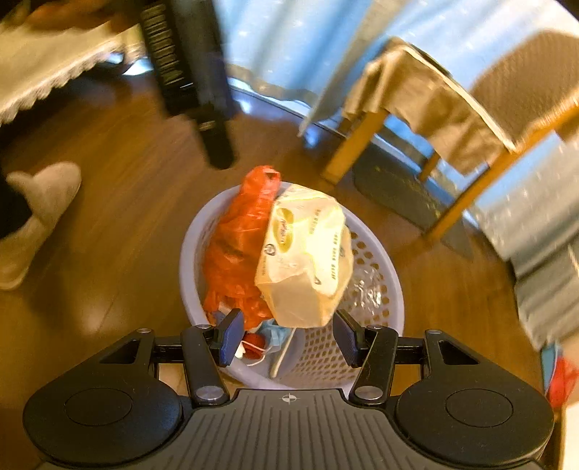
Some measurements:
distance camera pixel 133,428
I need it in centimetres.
4.2 centimetres from the camera.
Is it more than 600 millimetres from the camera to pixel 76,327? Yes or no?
no
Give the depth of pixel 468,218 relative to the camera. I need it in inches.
Roughly 42.3 inches.
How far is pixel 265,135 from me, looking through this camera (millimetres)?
About 737 millimetres from the camera.
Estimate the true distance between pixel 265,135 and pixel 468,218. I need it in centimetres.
101.2 centimetres
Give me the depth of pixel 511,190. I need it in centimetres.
Looks like 85.5 centimetres.
